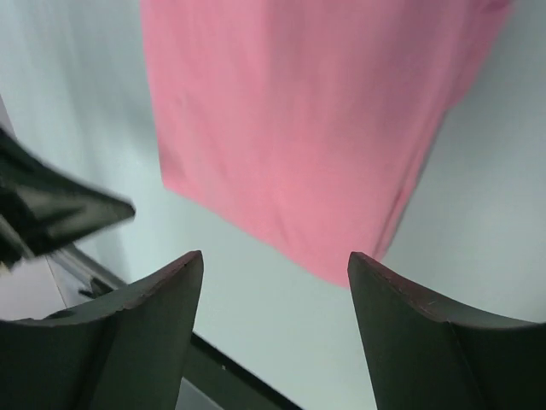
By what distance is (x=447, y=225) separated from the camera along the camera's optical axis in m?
0.238

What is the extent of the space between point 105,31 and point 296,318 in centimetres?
36.6

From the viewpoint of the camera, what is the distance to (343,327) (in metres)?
0.338

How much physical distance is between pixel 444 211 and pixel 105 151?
1.347 ft

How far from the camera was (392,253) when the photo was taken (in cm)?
27.2

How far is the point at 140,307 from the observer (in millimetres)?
90

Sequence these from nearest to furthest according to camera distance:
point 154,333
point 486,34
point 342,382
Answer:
point 154,333
point 486,34
point 342,382

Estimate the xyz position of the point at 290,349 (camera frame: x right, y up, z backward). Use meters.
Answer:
(0.016, -0.172, -0.403)

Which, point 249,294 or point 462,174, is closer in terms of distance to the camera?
point 462,174

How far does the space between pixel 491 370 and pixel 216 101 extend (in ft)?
0.891

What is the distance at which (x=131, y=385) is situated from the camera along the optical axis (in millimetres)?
88

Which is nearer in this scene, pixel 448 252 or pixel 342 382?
pixel 448 252

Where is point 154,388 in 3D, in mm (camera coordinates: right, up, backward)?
(-38, -55, -102)

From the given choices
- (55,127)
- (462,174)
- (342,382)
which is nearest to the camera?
(462,174)

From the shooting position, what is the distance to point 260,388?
18.94 inches

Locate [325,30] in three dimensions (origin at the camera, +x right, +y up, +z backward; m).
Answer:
(0.032, 0.115, -0.216)

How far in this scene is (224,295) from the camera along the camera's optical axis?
43.3 cm

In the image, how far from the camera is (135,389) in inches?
3.53

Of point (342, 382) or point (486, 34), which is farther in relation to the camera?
point (342, 382)

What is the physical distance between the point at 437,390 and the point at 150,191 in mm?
405

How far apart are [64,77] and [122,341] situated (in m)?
0.458

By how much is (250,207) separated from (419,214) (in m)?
0.150

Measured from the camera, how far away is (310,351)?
0.383 meters
